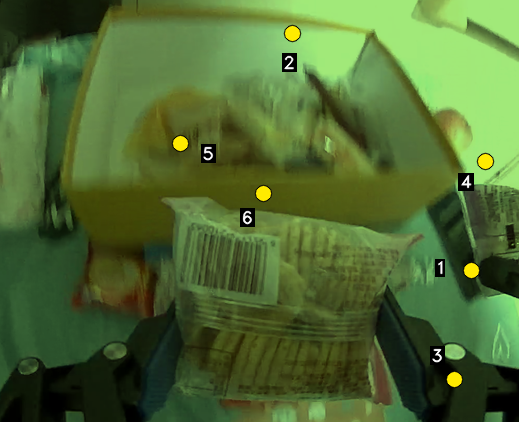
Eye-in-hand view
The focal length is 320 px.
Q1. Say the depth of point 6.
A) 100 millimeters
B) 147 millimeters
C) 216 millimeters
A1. C

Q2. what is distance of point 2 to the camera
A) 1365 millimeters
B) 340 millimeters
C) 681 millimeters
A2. B

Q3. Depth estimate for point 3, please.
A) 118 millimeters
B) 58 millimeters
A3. B

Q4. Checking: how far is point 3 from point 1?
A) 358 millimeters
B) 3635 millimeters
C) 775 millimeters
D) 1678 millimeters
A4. A

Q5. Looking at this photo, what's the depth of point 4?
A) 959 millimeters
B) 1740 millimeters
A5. A

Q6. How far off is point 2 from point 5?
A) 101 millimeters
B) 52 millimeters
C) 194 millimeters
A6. C

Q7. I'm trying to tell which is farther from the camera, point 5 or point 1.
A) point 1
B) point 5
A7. A

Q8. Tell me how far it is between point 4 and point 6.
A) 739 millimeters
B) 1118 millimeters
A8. B

